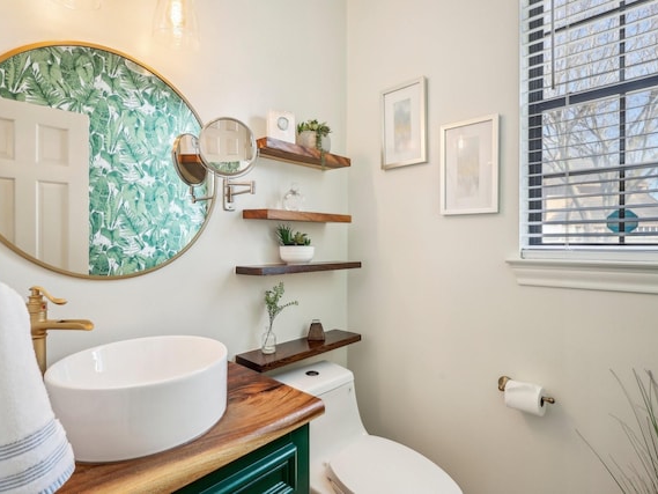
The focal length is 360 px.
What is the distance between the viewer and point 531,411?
127cm

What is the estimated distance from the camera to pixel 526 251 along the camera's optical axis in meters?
1.36

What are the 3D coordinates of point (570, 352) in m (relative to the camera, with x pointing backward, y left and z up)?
(-1.27, -0.83, -0.36)

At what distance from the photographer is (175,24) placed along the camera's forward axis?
114 centimetres

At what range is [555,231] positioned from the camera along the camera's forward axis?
133 cm

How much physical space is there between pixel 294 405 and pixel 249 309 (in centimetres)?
63

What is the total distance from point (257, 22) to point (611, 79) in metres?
1.31

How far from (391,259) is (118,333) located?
115cm

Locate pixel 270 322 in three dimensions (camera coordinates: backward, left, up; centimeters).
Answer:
(-153, 25, -32)

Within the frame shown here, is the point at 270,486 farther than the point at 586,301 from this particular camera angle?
No

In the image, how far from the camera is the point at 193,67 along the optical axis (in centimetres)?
130

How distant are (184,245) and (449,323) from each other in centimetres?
110

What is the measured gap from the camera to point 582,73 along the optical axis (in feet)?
4.19

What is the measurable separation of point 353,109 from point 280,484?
1.66m

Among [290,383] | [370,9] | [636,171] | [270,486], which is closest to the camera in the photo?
[270,486]

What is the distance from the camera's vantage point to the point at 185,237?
1.26 meters

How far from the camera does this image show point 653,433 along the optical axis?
3.73ft

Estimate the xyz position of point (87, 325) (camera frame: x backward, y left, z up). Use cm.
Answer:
(-73, 50, -16)

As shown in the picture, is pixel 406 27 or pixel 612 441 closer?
pixel 612 441

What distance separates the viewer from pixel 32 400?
1.63 ft

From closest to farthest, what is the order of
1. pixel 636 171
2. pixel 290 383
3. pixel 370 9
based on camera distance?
1. pixel 636 171
2. pixel 290 383
3. pixel 370 9

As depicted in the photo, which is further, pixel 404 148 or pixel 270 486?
pixel 404 148

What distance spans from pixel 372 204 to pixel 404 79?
0.59 metres
